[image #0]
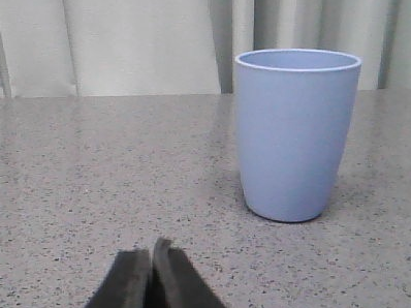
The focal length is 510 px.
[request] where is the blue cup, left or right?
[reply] right
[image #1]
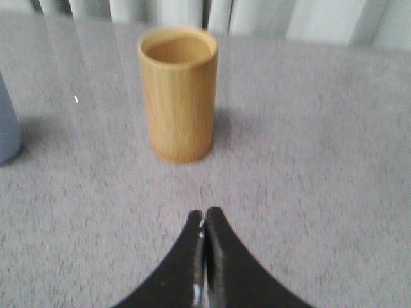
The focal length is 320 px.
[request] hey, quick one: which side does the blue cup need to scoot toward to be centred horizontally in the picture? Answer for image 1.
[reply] right
